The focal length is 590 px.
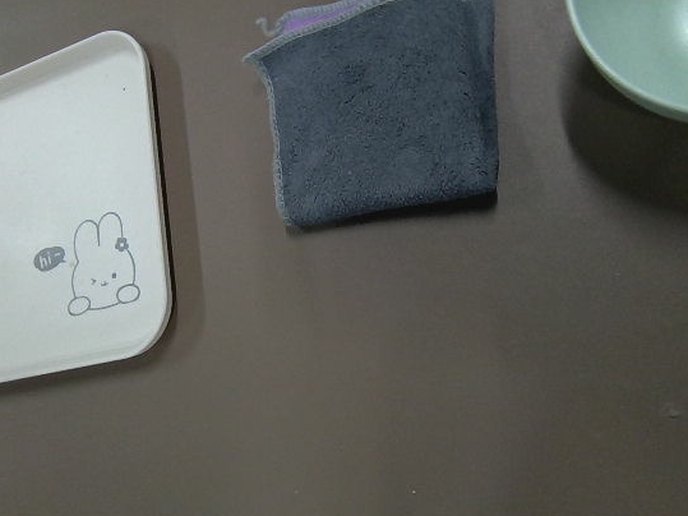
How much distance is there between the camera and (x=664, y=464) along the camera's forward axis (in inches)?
10.18

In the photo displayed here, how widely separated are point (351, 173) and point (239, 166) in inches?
3.16

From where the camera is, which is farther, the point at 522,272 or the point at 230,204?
the point at 230,204

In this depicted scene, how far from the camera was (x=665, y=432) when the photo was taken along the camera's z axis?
26.0 centimetres

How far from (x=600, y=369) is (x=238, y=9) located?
304 mm

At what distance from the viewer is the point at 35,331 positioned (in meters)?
0.414

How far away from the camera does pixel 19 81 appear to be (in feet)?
1.470

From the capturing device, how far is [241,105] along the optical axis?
372mm

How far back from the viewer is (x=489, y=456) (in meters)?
0.289

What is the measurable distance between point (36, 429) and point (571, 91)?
1.293 feet

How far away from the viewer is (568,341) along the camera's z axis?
281mm

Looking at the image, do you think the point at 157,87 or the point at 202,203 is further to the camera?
the point at 157,87

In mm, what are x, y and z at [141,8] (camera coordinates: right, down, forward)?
(-140, -172, 415)

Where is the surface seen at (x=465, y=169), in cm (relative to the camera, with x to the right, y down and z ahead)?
(6.1, -4.5, 29.8)

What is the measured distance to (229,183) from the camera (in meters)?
0.368

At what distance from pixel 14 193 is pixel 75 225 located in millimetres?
67

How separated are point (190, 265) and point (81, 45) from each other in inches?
7.26

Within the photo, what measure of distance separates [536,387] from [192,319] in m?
0.206

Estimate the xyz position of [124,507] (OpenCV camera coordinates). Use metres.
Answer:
(-0.136, 0.155, 0.368)

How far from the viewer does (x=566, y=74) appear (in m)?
0.298

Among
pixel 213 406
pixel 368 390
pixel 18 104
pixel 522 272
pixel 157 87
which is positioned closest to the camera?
pixel 522 272

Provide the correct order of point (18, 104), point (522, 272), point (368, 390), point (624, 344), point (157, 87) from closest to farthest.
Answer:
1. point (624, 344)
2. point (522, 272)
3. point (368, 390)
4. point (157, 87)
5. point (18, 104)

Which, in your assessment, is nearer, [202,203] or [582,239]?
[582,239]
